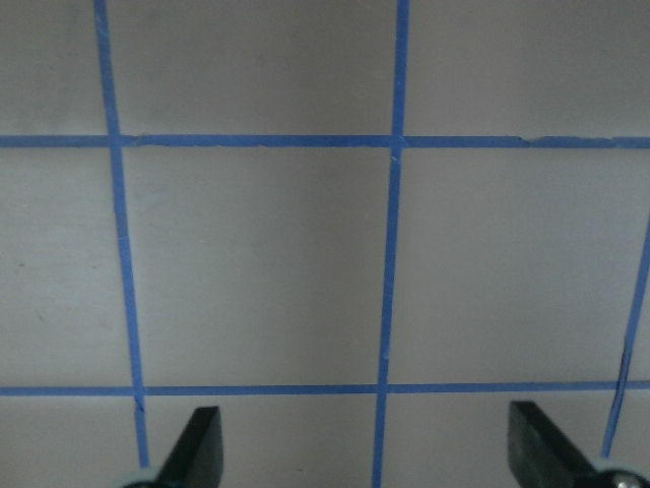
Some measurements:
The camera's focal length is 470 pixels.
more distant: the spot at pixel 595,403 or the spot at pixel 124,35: The spot at pixel 595,403.
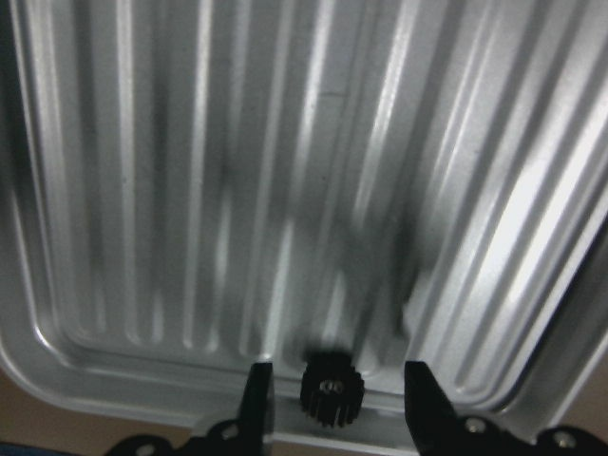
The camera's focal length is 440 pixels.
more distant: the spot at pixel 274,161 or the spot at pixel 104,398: The spot at pixel 104,398.
